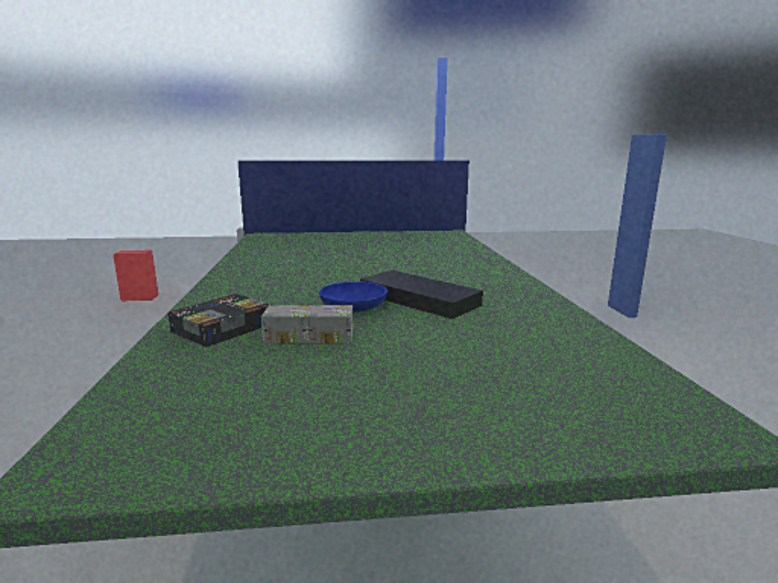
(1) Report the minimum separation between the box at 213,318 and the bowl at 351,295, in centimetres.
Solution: 10.6
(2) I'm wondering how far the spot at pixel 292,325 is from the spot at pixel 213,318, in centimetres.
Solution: 14.1
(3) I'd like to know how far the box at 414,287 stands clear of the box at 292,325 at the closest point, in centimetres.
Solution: 17.2
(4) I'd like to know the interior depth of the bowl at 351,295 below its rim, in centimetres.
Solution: 3.3
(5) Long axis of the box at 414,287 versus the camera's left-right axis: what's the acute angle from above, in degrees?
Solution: 42
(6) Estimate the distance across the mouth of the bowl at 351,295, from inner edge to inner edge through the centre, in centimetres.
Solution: 13.2
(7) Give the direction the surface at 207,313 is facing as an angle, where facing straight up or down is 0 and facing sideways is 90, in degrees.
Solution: 0
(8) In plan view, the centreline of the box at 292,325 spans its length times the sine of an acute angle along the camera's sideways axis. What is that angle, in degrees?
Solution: 89
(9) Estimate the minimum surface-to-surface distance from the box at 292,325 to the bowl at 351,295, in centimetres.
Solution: 6.8
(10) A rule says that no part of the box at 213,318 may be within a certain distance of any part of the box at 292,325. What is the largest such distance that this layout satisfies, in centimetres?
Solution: 2.6
